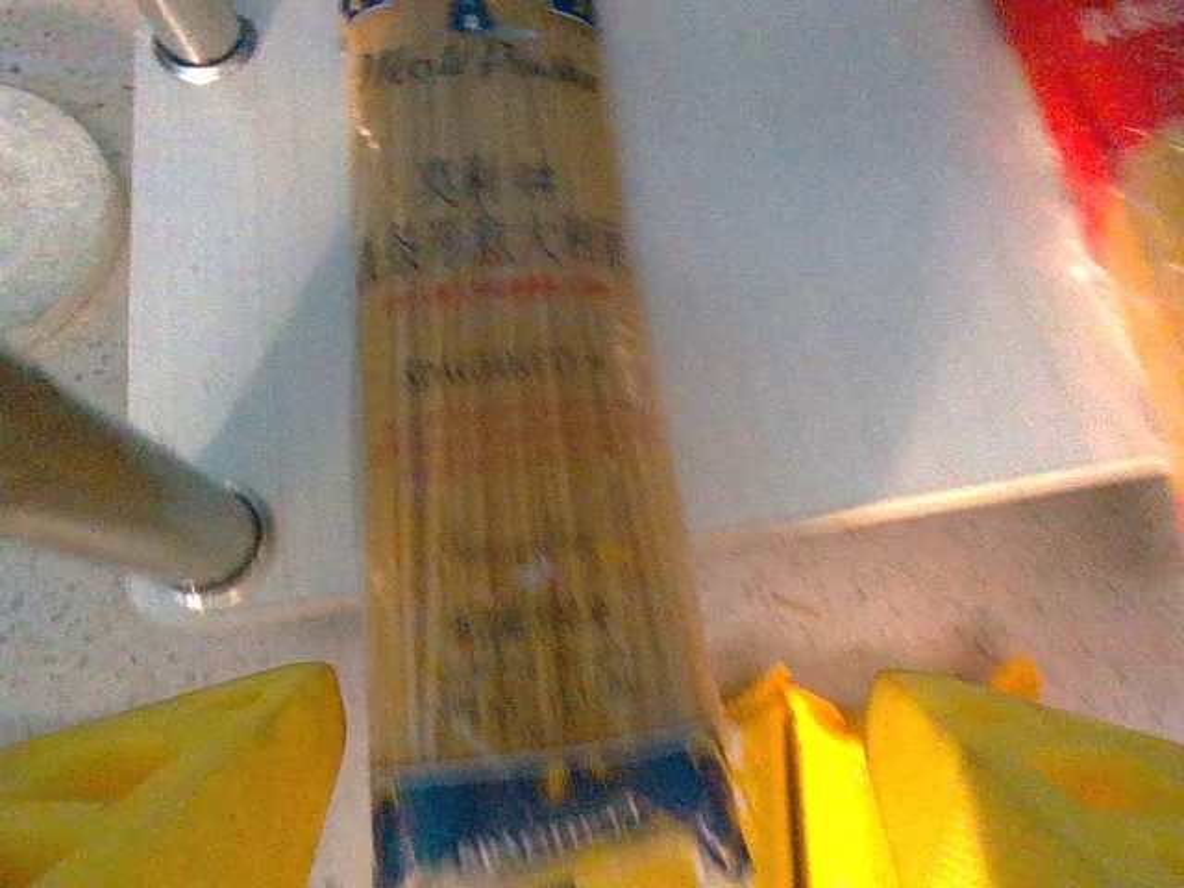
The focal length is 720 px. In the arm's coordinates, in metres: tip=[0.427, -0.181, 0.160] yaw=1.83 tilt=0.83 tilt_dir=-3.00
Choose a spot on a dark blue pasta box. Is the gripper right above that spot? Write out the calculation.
Dark blue pasta box: at (517, 428)
Going straight down, the gripper lands at: (570, 708)
Offset right in the image ~ -0.013 m
Offset up in the image ~ 0.058 m
Image right, in the arm's axes = (cos(yaw), sin(yaw)) = (cos(1.83), sin(1.83)) = (-0.256, 0.967)
Image up, in the arm's axes = (-sin(yaw), cos(yaw)) = (-0.967, -0.256)
Move = offset right * image right + offset up * image up = -0.013 * (-0.256, 0.967) + 0.058 * (-0.967, -0.256) = (-0.053, -0.027) m
Goal = tip + move = (0.427, -0.181) + (-0.053, -0.027) = (0.374, -0.208) m
Distance to move = sqrt((-0.053)**2 + (-0.027)**2) = 0.059 m
Lined up (within 0.02 m)? 0.059 >= 0.02, so no
